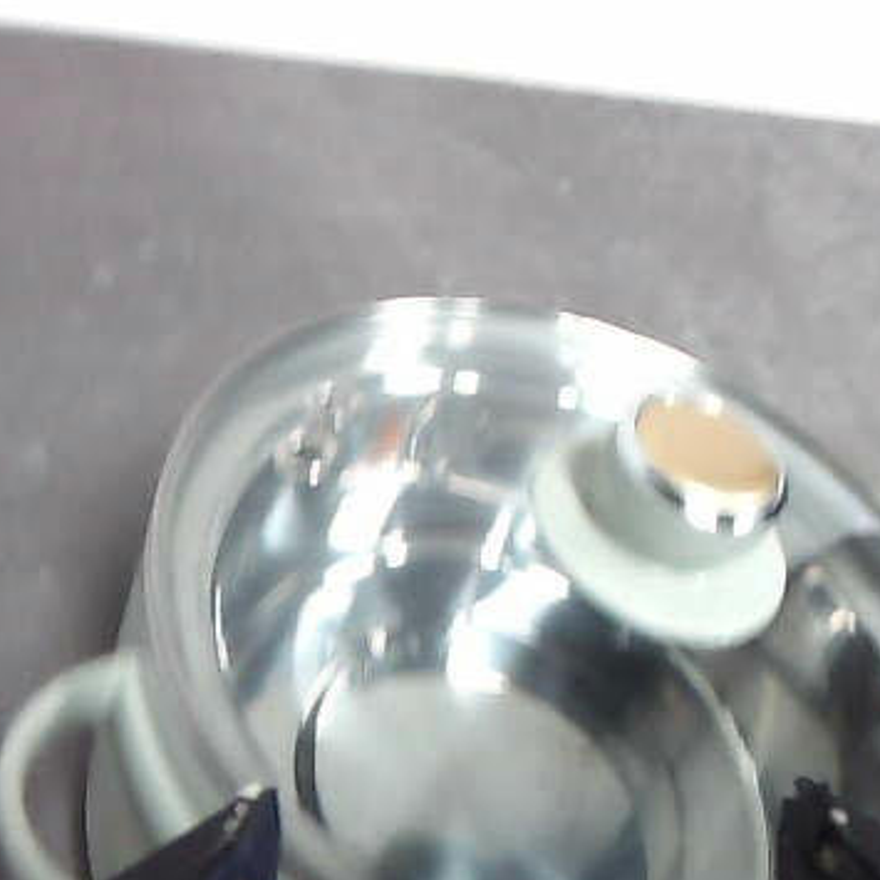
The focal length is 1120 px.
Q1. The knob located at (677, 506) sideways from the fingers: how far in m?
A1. right: 0.033 meters

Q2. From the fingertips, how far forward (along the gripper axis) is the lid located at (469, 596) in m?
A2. roughly 0.267 meters

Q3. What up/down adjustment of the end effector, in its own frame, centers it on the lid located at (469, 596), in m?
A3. down: 0.072 meters

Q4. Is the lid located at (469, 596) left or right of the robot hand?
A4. left

